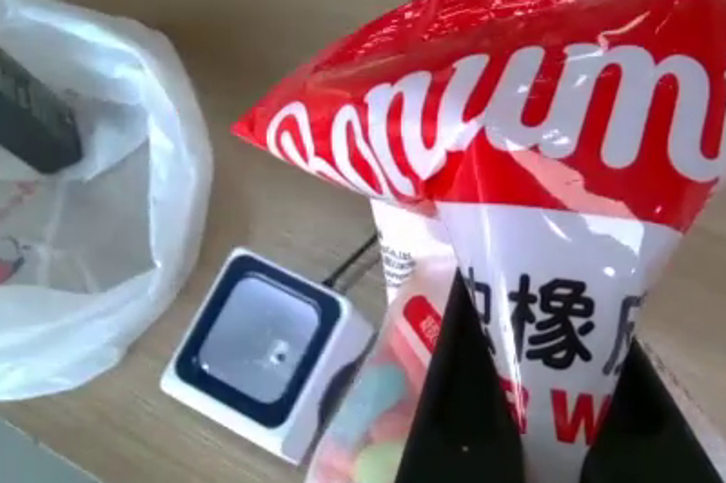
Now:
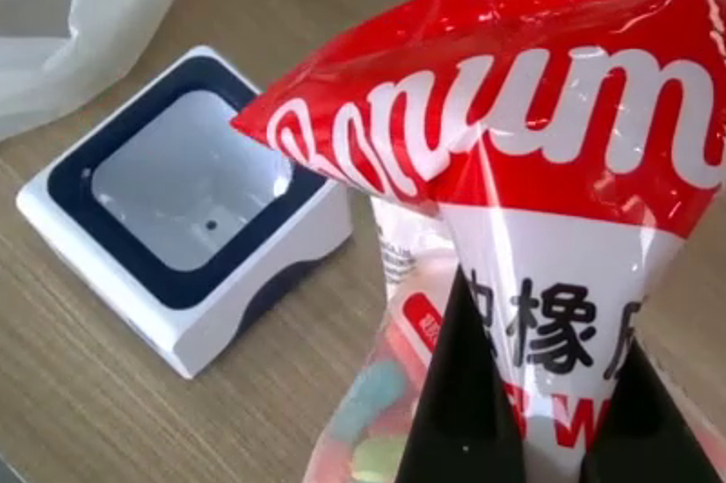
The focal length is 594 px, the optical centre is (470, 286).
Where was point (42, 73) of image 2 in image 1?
[149, 296]
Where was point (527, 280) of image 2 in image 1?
moved
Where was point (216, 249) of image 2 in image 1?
[289, 377]
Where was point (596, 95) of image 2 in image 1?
moved
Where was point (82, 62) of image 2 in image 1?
[168, 276]
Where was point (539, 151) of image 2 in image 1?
moved
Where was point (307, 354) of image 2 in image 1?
hidden
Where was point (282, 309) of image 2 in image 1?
[345, 397]
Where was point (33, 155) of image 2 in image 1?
[156, 342]
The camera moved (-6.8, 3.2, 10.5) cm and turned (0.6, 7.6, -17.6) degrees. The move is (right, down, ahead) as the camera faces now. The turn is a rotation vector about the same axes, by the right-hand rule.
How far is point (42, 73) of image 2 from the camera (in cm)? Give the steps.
In image 1: (149, 296)
Lens distortion: small
Without the rotation = (149, 296) rotated by (-0.6, -7.6, 17.6) degrees = (53, 185)
Parallax in y = 185 - 73 = 112 px
Pixels from centre = 185 - 286 = -101 px
Depth = (focal length * move down - pixels from centre * move ahead) / parallax = (594 * 3.2 - (-101) * 10.5) / 112 = (1900.8 - (-1060.5)) / 112 = 2961.3 / 112 = 26.4 cm
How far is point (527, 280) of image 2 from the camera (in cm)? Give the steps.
In image 1: it moved, so can't triangulate
Estimated depth ~ 7.1 cm
